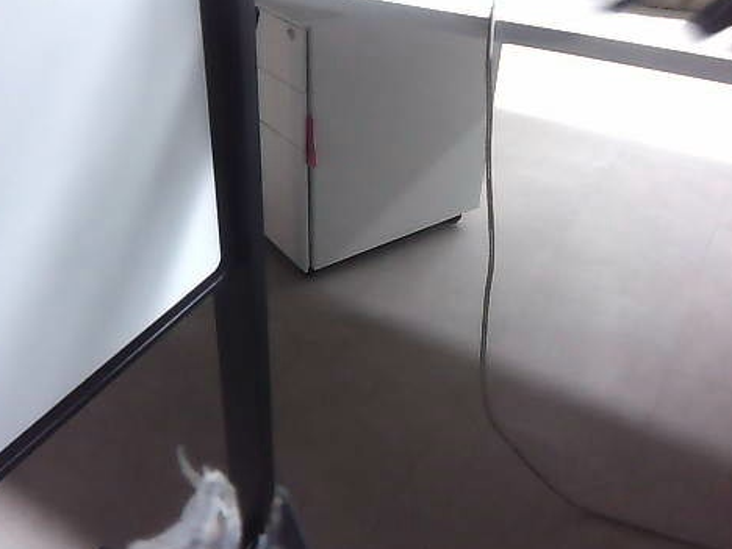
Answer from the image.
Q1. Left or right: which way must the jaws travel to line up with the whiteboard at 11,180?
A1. That's left.

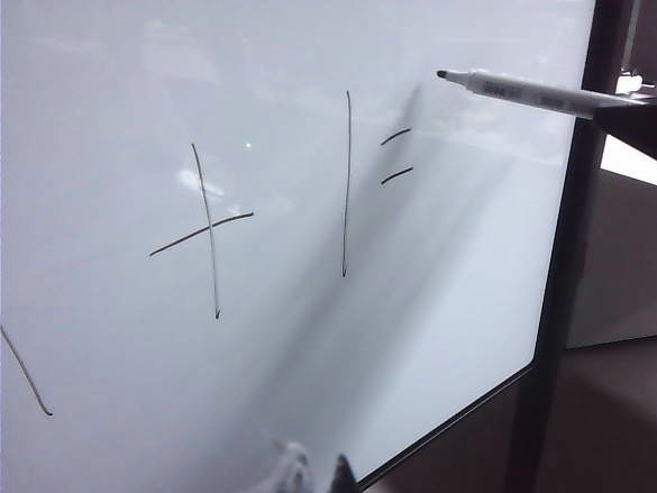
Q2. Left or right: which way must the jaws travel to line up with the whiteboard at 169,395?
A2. That's left.

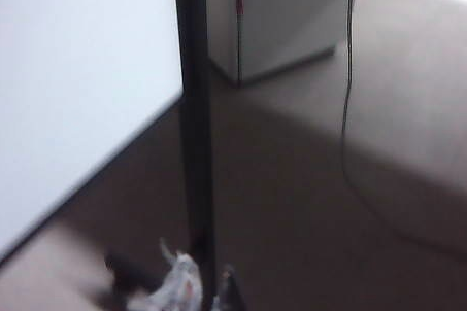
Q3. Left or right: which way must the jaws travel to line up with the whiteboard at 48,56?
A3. That's left.

